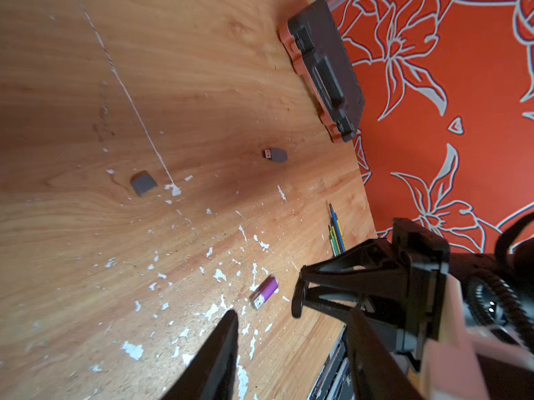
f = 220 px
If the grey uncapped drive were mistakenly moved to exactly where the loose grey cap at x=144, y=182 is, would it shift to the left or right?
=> left
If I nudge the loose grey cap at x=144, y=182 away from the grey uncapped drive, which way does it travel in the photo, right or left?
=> left
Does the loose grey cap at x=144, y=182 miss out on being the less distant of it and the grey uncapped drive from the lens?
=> no
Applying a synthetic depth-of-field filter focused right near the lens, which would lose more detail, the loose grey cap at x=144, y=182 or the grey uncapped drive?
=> the grey uncapped drive
